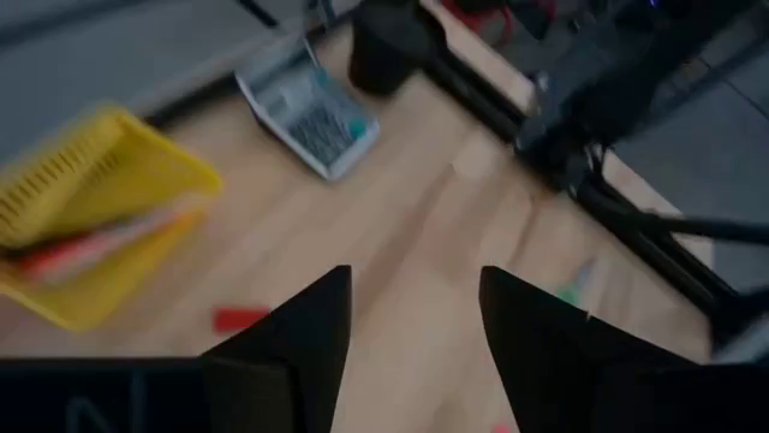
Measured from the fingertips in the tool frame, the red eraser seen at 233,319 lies 14.3 cm to the left, 13.9 cm down and 18.9 cm forward.
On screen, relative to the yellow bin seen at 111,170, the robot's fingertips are lower.
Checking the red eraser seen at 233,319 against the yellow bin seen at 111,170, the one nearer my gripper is the red eraser.
